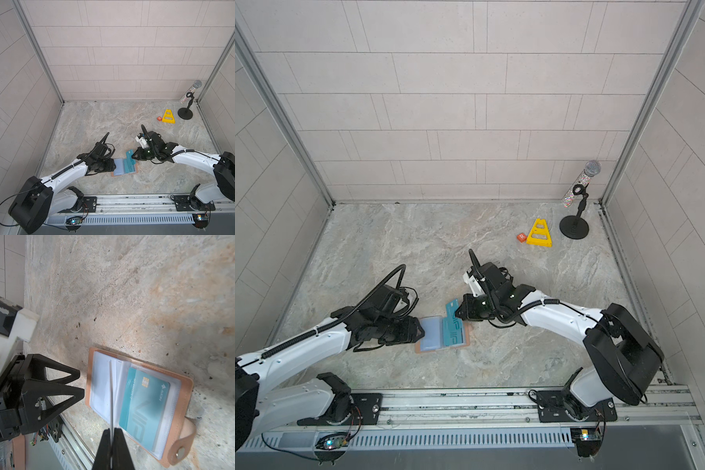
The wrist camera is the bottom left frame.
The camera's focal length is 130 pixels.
depth from camera for the tan card holder @ column 186, row 397 Somewhere near 136 mm.
depth from camera for pixel column 125, row 425 Somewhere near 181 mm.
depth from camera for pixel column 150, row 388 Somewhere near 156 mm.
